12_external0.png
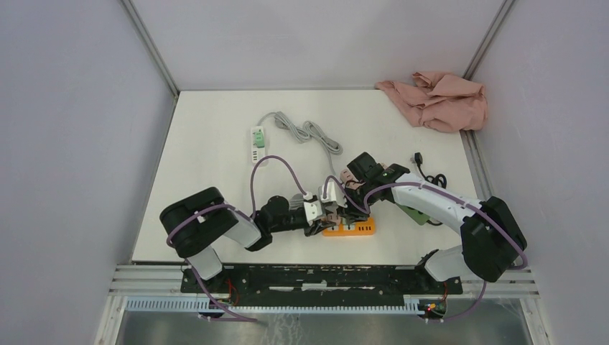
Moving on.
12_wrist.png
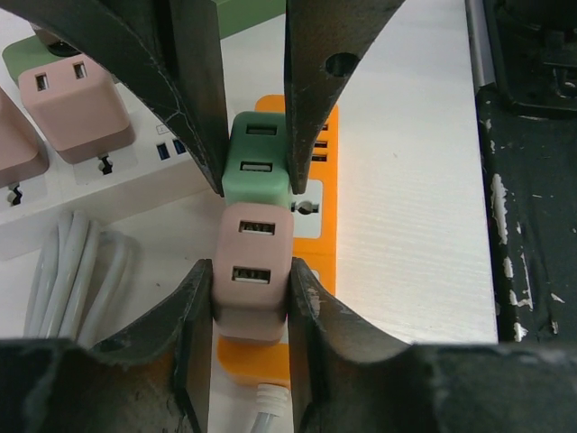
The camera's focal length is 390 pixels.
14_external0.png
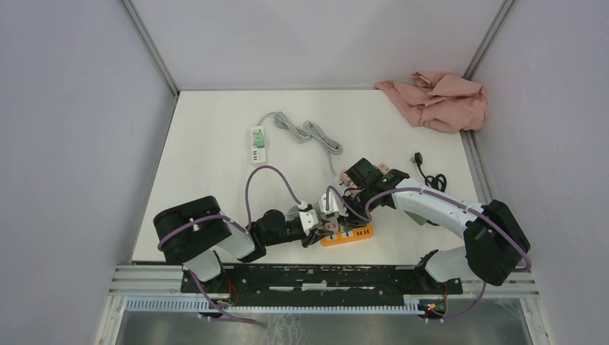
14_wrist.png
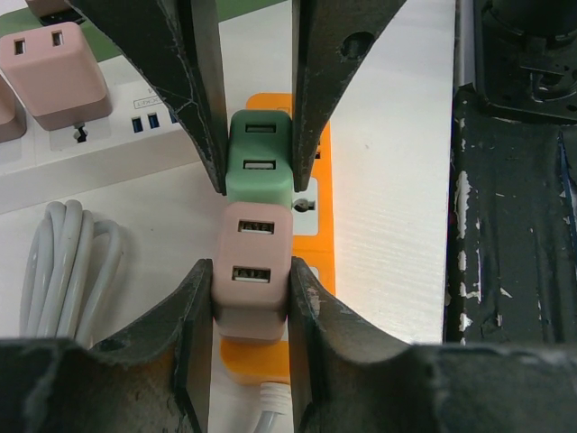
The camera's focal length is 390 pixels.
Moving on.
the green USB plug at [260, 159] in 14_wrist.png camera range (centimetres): 14.7
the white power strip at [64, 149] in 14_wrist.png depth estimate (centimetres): 20.4
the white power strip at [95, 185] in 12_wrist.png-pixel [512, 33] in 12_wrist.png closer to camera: white power strip at [95, 185] in 12_wrist.png
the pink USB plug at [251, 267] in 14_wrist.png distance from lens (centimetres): 12.4
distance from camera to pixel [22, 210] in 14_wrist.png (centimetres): 21.8
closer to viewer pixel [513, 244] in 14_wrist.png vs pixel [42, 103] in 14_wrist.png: pixel [42, 103] in 14_wrist.png
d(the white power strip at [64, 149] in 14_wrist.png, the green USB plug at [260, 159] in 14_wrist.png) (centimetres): 12.7
